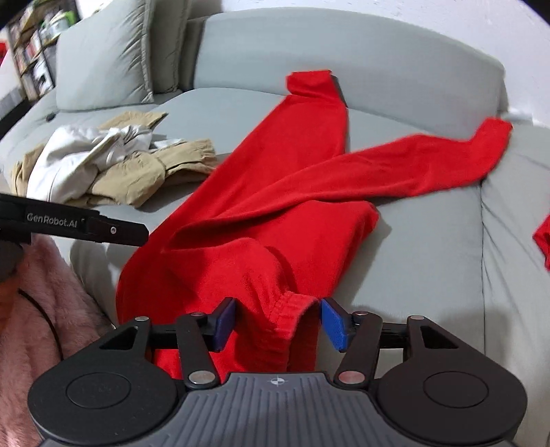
what is distance of the elastic waistband seen at 285,309 to the camera
Report lengths in metres.
Approximately 0.134 metres.
Is the cushion seen at 106,58 nearer the camera than point 477,202, or is it the reverse?
Point 477,202.
From the camera's point of view, how much farther is point 202,61 than point 446,202 in metres?
Approximately 0.331 metres.
What's the depth to point 454,238 in metres?
Approximately 0.264 metres.
Next: point 473,389 or point 266,109, which is closer to the camera?
Point 473,389.
